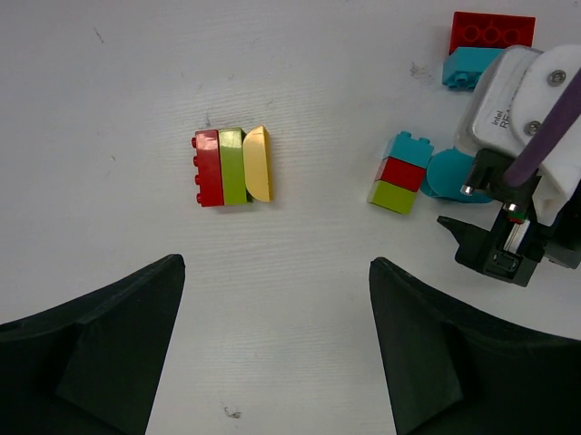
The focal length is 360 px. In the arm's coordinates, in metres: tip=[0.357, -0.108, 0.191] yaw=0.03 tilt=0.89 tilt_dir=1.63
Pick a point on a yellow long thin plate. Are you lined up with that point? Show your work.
Yellow long thin plate: pixel (257, 140)
Where the gripper would land, going straight down: (288, 242)
Error right in the image ≈ -0.024 m
Error up in the image ≈ 0.085 m
Image right, in the arm's axes = (cos(yaw), sin(yaw)) = (cos(0.03), sin(0.03)) = (1.000, 0.030)
Image up, in the arm's axes = (-sin(yaw), cos(yaw)) = (-0.030, 1.000)
Move = error right × image right + error up × image up = -0.024 × (1.000, 0.030) + 0.085 × (-0.030, 1.000) = (-0.027, 0.084) m
New position = tip + move = (0.357, -0.108) + (-0.027, 0.084) = (0.330, -0.024) m
Length of the move = √((-0.027)² + 0.084²) = 0.088 m
Lined up (within 0.02 m)? 0.088 ≥ 0.02, so no
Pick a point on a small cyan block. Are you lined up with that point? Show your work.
Small cyan block: pixel (467, 63)
Where the gripper would land, going straight down: (288, 242)
Error right in the image ≈ 0.142 m
Error up in the image ≈ 0.144 m
Image right, in the arm's axes = (cos(yaw), sin(yaw)) = (cos(0.03), sin(0.03)) = (1.000, 0.030)
Image up, in the arm's axes = (-sin(yaw), cos(yaw)) = (-0.030, 1.000)
Move = error right × image right + error up × image up = 0.142 × (1.000, 0.030) + 0.144 × (-0.030, 1.000) = (0.138, 0.148) m
New position = tip + move = (0.357, -0.108) + (0.138, 0.148) = (0.495, 0.040) m
Length of the move = √(0.138² + 0.148²) = 0.202 m
Lined up (within 0.02 m)? 0.202 ≥ 0.02, so no
